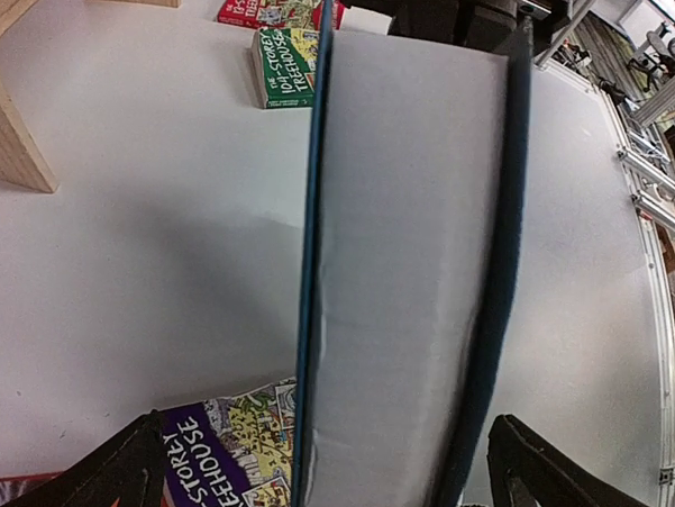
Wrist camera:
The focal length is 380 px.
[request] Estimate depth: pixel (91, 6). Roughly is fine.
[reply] Approximately 0.47 metres.
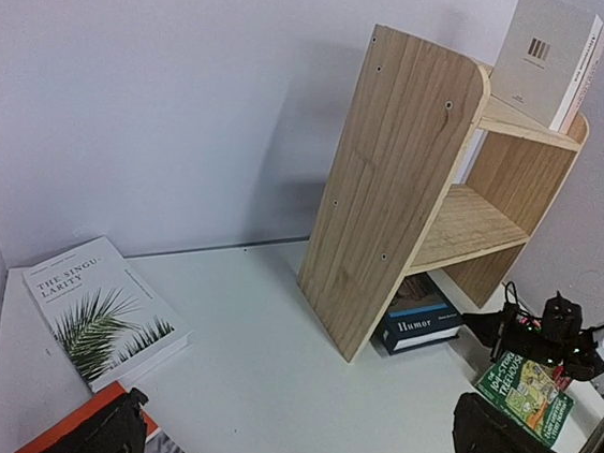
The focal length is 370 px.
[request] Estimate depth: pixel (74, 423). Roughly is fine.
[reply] Approximately 0.34 metres.
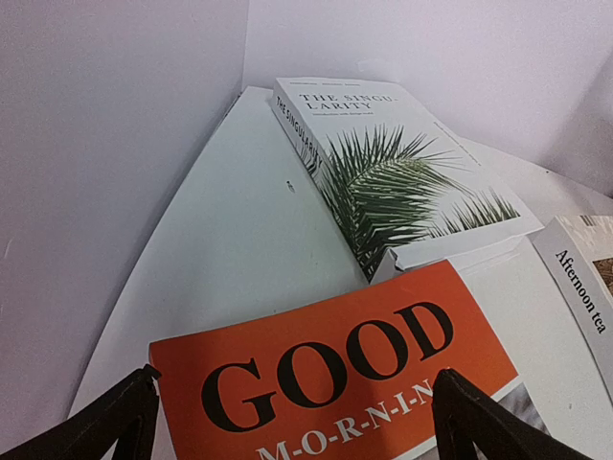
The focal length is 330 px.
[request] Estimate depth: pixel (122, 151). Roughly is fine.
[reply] Approximately 0.18 metres.
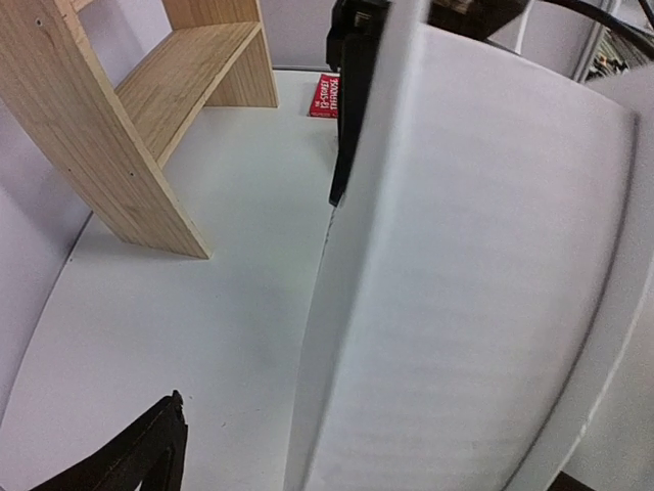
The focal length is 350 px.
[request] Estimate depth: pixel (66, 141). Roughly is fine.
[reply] Approximately 0.34 metres.
